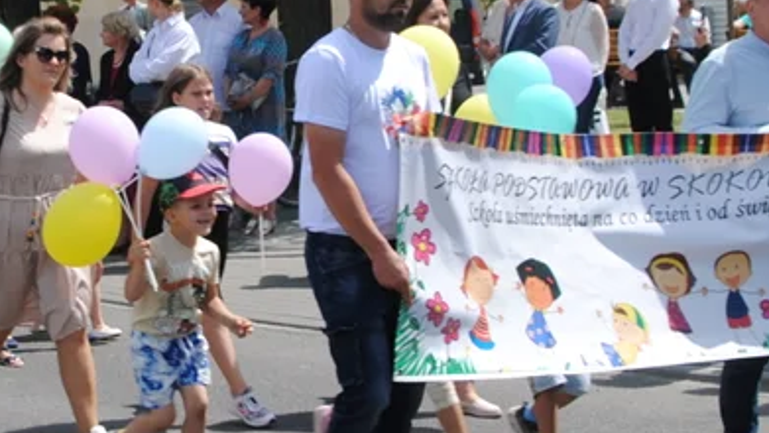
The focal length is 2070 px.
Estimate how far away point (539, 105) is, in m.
8.297
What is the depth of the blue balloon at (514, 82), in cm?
860.2
